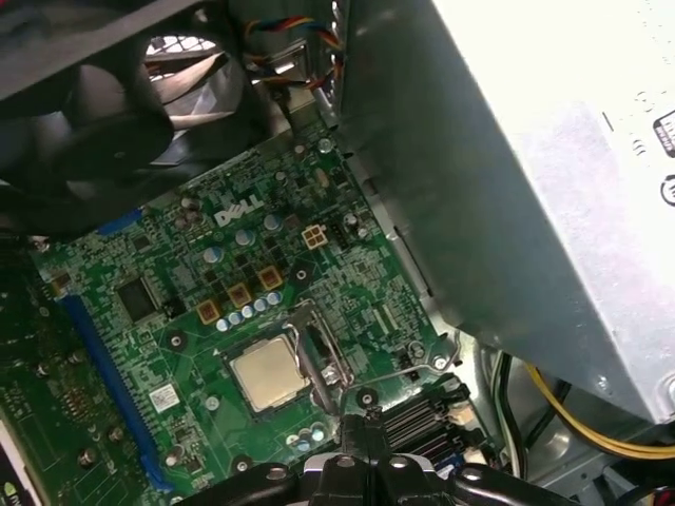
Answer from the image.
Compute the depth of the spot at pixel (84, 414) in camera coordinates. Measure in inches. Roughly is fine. 7 in
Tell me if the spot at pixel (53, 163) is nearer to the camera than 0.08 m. no
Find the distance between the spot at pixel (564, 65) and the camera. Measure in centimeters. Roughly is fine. 9 cm
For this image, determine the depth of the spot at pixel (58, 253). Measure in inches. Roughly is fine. 9 in
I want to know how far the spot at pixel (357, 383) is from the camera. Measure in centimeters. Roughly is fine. 22 cm
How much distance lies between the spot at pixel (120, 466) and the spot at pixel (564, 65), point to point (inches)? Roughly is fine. 9 in
